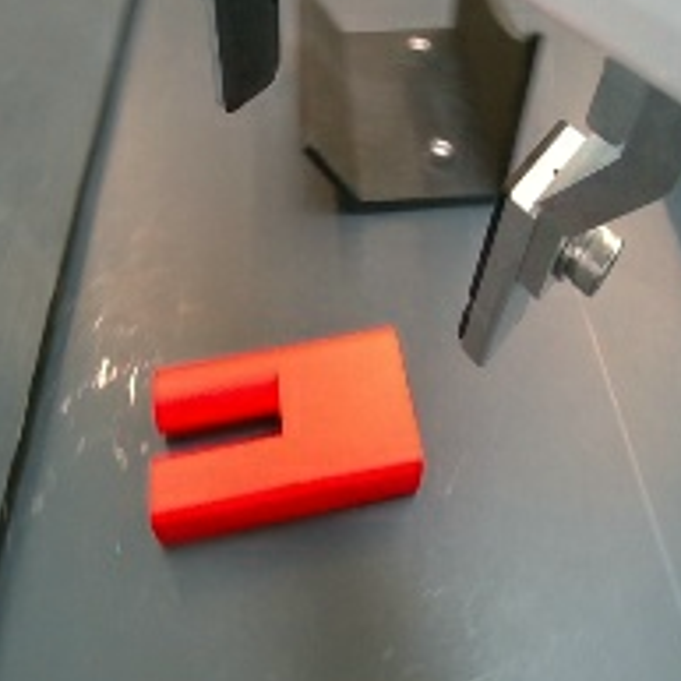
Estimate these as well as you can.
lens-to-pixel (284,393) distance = 0.218 m
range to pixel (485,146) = 0.299 m
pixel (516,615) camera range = 0.201 m
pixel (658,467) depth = 0.227 m
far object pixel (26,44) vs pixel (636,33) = pixel (26,44)
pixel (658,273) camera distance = 0.272 m
